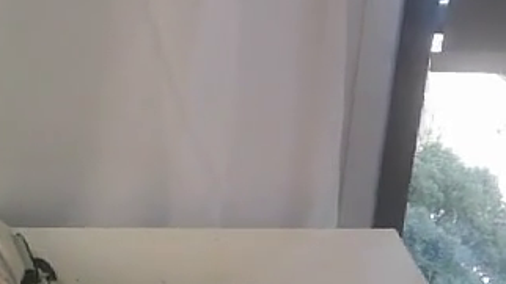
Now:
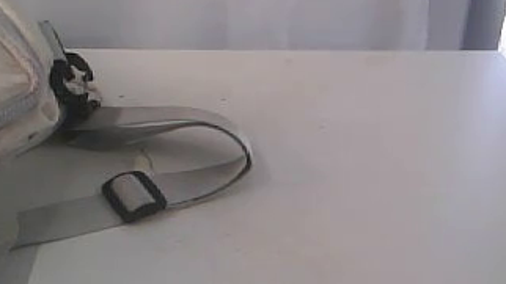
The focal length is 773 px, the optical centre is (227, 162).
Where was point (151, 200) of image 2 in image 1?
out of view
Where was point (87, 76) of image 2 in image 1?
[50, 276]
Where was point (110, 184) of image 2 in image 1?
out of view
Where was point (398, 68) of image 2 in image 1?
[310, 247]
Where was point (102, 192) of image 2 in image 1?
out of view
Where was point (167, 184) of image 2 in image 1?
out of view
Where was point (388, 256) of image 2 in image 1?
out of view
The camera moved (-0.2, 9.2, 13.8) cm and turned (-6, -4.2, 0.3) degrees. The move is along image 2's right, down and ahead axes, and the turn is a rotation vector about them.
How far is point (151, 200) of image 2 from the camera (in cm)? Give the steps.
In image 1: out of view, so can't triangulate
Depth ≈ 49.6 cm
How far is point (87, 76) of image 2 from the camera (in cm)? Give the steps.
In image 1: (50, 276)
Lens distortion: small
With the camera's turn undone = (50, 276) rotated by (6, 4.2, -0.3) degrees = (111, 194)
Parallax in y = 194 − 76 = 118 px
Pixels from centre = 194 − 162 = 32 px
Depth = (focal length × move down − pixels from centre × move ahead) ÷ parallax = (773 × 9.2 − 32 × 13.8) ÷ 118 = (7111.6 − 441.6) ÷ 118 = 6670 ÷ 118 = 56.5 cm
